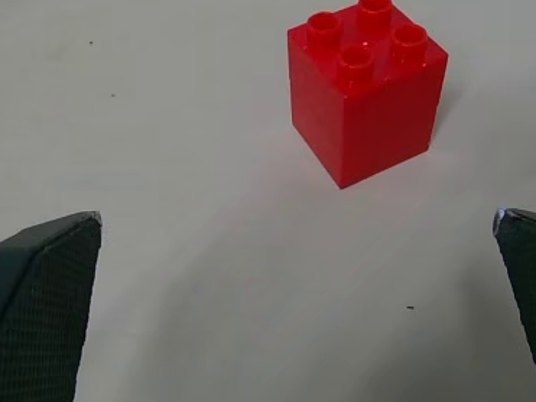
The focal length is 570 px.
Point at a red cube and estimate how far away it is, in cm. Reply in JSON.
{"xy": [369, 88], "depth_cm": 13.4}
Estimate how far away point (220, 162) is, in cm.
16.8
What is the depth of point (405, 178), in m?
0.157
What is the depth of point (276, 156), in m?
0.168
